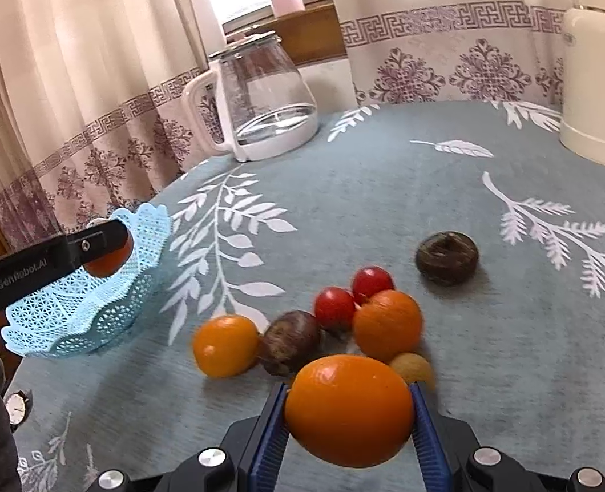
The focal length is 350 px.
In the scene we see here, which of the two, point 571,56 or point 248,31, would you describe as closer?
point 571,56

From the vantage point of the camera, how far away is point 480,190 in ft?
0.945

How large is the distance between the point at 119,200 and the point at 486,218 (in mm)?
943

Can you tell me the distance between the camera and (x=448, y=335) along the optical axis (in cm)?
18.5

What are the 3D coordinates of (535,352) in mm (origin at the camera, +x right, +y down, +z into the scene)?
(126, 55, 154)

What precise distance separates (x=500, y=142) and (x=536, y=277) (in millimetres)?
235

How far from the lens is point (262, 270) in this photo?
0.292 metres

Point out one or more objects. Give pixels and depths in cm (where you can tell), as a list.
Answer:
- dark brown fruit [290,339]: 19.2 cm
- small yellowish fruit [412,366]: 15.4 cm
- basket [85,317]

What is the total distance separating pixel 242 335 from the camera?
204 mm

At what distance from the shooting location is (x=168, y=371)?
0.230m

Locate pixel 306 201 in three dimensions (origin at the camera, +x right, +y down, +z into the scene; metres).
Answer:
(0.004, -0.046, 0.363)

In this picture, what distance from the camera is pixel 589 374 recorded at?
130 millimetres

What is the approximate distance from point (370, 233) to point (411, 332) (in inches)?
5.13

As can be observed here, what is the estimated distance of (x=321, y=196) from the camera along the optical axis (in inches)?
14.30

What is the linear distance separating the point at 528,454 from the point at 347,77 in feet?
2.282

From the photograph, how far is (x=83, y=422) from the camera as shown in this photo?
0.212 meters

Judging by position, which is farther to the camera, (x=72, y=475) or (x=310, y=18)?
(x=310, y=18)

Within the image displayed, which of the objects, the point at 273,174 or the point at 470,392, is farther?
the point at 273,174
